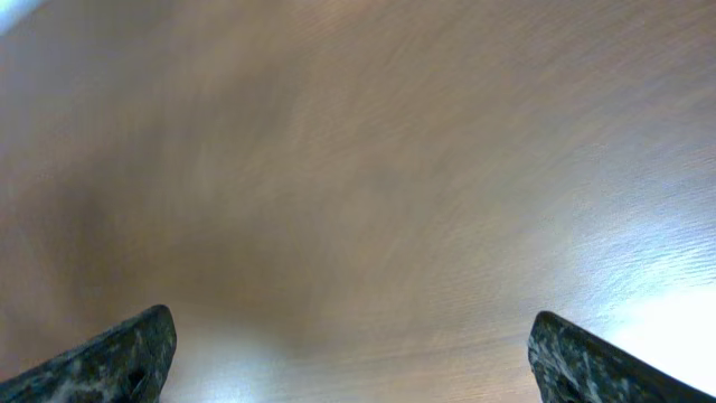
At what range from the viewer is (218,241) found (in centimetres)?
31.8

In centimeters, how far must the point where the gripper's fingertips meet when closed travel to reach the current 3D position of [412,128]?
18.8

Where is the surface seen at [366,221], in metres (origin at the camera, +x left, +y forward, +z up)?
(-0.009, 0.279, -0.016)

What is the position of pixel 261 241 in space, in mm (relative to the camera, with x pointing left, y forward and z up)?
(79, 307, -35)

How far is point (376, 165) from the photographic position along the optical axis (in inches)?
10.60

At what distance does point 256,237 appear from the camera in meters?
0.307

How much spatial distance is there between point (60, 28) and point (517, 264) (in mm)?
432

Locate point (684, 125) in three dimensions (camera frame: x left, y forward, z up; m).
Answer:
(-0.197, 0.216, 0.044)

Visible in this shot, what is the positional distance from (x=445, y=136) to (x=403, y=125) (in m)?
0.031

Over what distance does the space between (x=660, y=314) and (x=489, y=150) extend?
0.507 feet

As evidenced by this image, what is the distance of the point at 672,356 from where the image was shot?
23.9 cm

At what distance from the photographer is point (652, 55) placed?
214 millimetres

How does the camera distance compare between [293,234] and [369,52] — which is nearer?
[369,52]

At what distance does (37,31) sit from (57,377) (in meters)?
0.405

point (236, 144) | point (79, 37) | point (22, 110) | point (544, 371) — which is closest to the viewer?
point (544, 371)

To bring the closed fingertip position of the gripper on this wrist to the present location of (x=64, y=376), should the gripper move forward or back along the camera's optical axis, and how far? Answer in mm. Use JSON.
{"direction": "back", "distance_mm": 33}

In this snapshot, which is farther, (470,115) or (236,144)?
(236,144)

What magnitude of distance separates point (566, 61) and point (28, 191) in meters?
0.497

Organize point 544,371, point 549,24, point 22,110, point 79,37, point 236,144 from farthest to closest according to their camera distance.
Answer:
1. point 22,110
2. point 79,37
3. point 236,144
4. point 549,24
5. point 544,371

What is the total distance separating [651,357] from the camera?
0.796 feet

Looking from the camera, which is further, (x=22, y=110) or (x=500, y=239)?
(x=22, y=110)

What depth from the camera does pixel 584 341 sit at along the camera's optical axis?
0.074m

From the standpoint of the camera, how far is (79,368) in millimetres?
64

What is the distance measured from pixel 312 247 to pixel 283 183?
2.26 inches

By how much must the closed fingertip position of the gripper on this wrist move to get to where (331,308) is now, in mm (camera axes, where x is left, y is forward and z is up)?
(19, 205, -55)

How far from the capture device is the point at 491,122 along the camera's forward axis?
243mm

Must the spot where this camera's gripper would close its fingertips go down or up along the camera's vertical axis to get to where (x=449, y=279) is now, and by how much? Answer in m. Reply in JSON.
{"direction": "down", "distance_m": 0.024}
